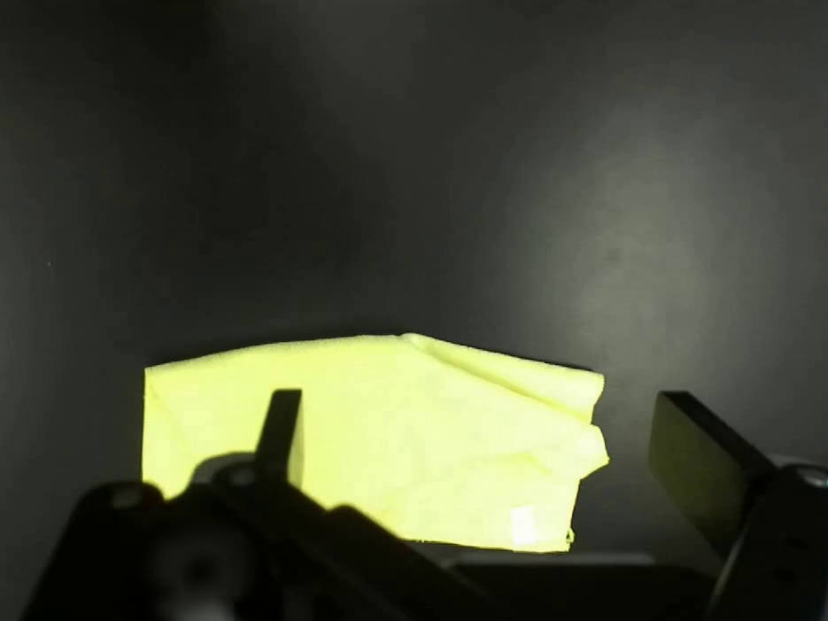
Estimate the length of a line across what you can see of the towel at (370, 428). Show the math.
Actual span ≈ 37.8 cm
Edge pixels: (145, 389), (596, 468)
Span in the image = √((596 - 145)² + (468 - 389)²) = 458 px
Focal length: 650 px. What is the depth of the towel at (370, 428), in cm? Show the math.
Depth = focal length × actual span / span in the image = 650 × 37.8 / 458 = 53.6 cm
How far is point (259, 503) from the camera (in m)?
0.11
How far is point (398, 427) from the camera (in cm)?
53.1
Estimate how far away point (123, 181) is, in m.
0.47
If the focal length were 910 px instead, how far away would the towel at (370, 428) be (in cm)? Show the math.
Depth = focal length × actual span / span in the image = 910 × 37.8 / 458 = 75.1 cm
